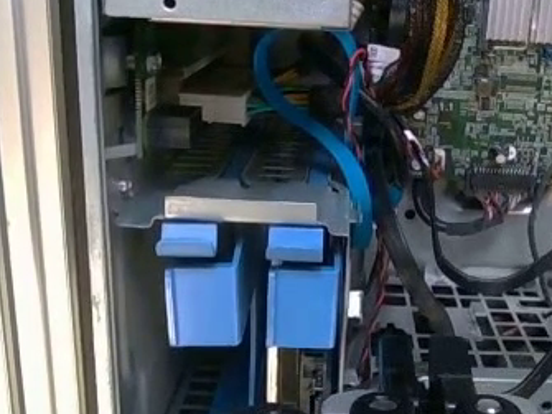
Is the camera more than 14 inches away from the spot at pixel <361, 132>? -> Nope.
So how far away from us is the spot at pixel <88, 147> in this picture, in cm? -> 17.5 centimeters.
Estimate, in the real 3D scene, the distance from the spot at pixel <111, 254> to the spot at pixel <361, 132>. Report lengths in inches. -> 3.9 inches.
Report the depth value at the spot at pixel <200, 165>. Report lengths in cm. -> 22.3 centimeters.
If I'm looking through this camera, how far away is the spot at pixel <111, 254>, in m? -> 0.195 meters.
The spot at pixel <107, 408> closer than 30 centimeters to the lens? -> Yep.
